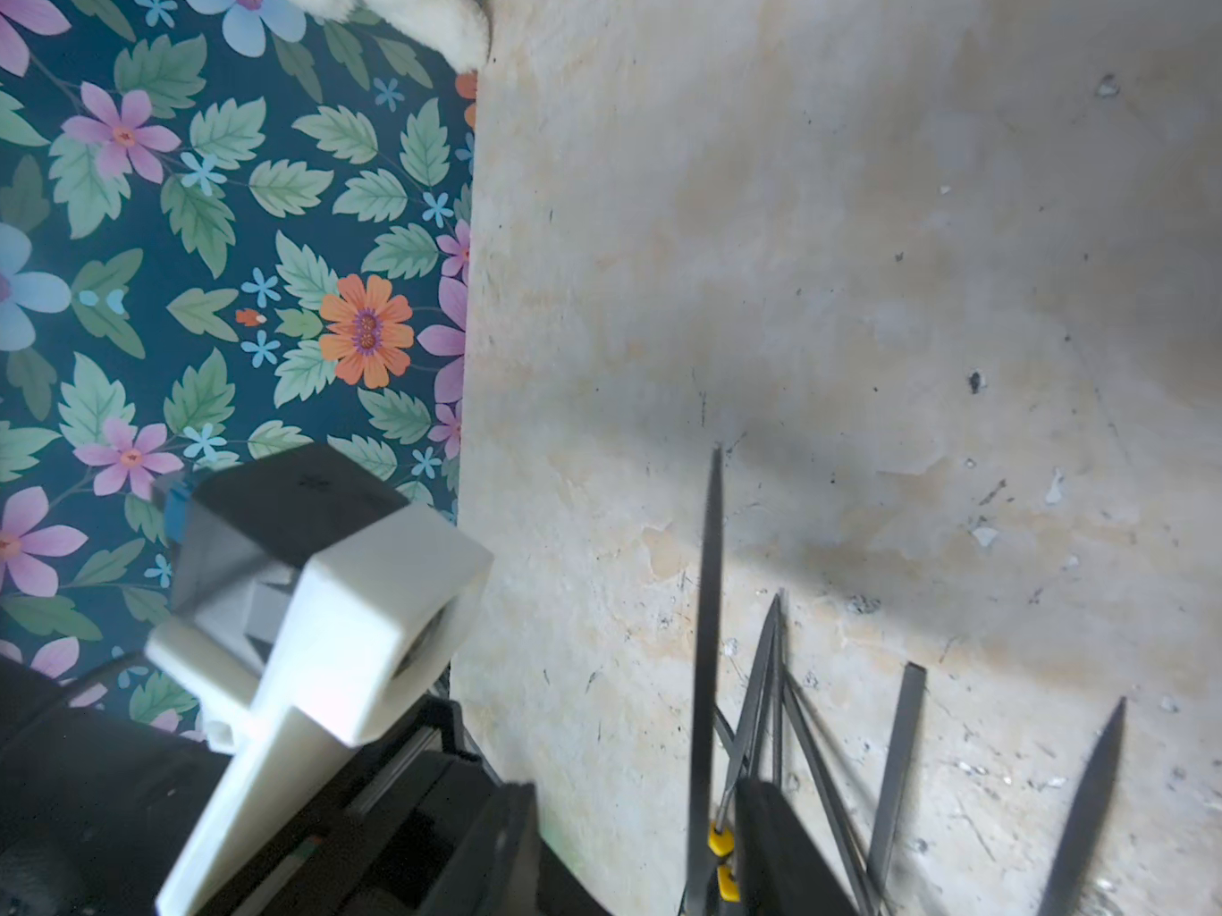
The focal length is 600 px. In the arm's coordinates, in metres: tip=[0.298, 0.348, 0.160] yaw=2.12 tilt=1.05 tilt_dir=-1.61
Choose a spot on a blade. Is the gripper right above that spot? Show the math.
Blade: pixel (1090, 805)
Spot straight below the gripper: (1041, 668)
Error right in the image ≈ 0.011 m
Error up in the image ≈ -0.035 m
Image right, in the arm's axes = (cos(yaw), sin(yaw)) = (cos(2.12), sin(2.12)) = (-0.522, 0.853)
Image up, in the arm's axes = (-sin(yaw), cos(yaw)) = (-0.853, -0.522)
Move = error right · image right + error up · image up = 0.011 · (-0.522, 0.853) + (-0.035) · (-0.853, -0.522) = (0.024, 0.028) m
Target = tip + move = (0.298, 0.348) + (0.024, 0.028) = (0.322, 0.376) m
Distance to move = √(0.024² + 0.028²) = 0.037 m
Lined up (within 0.02 m)? 0.037 ≥ 0.02, so no
